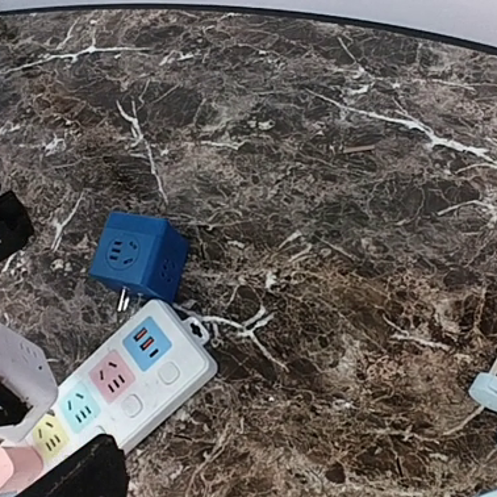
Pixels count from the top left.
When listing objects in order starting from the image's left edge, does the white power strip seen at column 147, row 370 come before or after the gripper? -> Before
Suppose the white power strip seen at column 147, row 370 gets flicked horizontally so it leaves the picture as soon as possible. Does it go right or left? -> Left
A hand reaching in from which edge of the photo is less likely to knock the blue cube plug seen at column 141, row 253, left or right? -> Right
